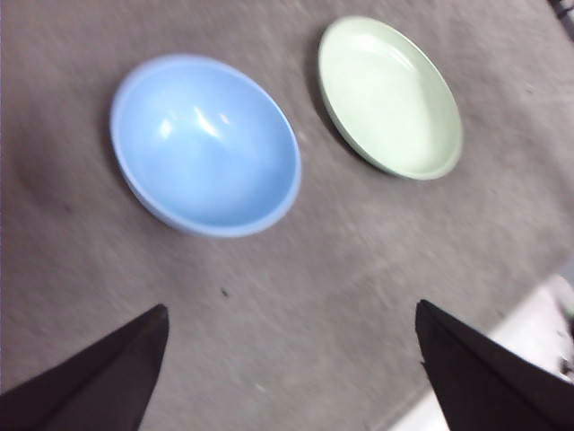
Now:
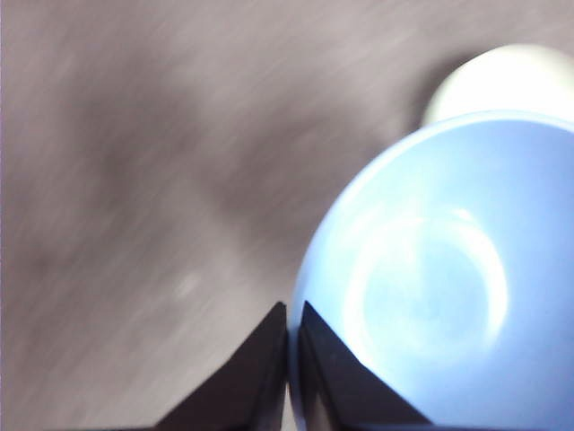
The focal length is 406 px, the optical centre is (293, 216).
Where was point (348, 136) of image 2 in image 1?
[277, 57]
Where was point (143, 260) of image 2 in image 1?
hidden
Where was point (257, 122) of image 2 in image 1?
[210, 34]
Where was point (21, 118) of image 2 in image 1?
out of view
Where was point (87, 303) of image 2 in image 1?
[80, 132]
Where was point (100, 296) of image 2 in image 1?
[91, 129]
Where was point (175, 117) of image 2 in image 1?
[147, 18]
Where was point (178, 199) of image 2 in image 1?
hidden
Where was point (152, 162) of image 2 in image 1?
[129, 44]
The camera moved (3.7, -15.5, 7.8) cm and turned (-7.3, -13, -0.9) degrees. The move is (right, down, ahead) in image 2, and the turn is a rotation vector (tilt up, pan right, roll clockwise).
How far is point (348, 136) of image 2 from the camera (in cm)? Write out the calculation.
In image 1: (277, 57)
Lens distortion: small
With the camera's turn undone = (277, 57) rotated by (7.3, 13, 0.9) degrees = (375, -9)
Shift in y = -9 − 136 = -145 px
Pixels from centre = -9 − 216 = -225 px
Depth = (focal length × move down − pixels from centre × move ahead) / shift = (406 × (-15.5) − (-225) × 7.8) / (-145) = (-6293 − (-1755)) / (-145) = -4538 / (-145) = 31.3 cm
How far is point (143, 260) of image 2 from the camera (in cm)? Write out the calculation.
In image 1: hidden, so can't triangulate
Estimated depth ≈ 25.4 cm
